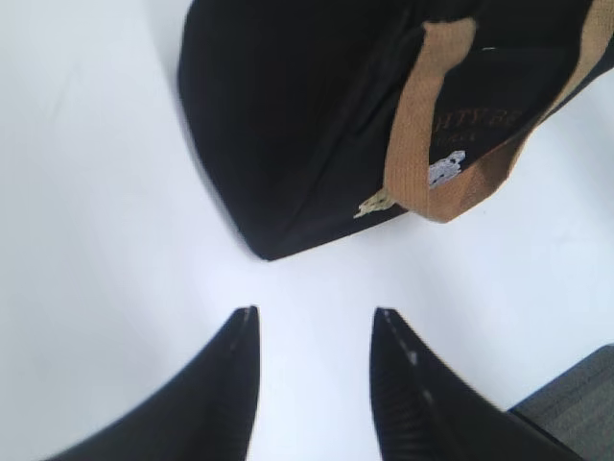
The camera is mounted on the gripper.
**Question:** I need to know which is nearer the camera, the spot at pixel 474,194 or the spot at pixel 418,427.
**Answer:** the spot at pixel 418,427

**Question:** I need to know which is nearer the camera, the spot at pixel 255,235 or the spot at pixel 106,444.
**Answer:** the spot at pixel 106,444

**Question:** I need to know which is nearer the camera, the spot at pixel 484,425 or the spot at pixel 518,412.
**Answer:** the spot at pixel 484,425

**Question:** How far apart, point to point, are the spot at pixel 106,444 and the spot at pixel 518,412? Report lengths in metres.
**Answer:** 0.286 m

